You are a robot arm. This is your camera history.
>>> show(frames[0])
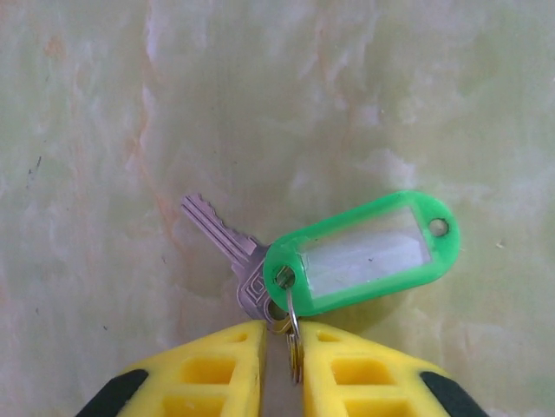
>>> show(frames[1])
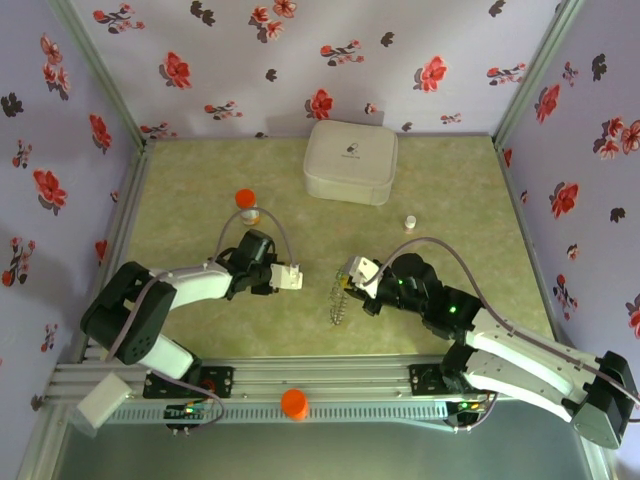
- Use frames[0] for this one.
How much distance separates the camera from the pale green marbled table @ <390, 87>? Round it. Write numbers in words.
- eight centimetres
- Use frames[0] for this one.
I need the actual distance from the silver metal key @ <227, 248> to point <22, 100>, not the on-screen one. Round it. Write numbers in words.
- thirteen centimetres
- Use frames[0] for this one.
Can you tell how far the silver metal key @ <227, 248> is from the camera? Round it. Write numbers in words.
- eleven centimetres
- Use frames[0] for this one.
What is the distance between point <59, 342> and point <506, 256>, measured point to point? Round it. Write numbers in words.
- seventeen centimetres
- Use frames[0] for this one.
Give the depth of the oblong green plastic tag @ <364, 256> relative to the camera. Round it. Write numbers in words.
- eight centimetres
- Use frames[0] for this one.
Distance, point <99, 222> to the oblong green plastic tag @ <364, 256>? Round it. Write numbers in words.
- ten centimetres
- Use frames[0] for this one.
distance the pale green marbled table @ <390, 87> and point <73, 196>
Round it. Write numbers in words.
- thirteen centimetres
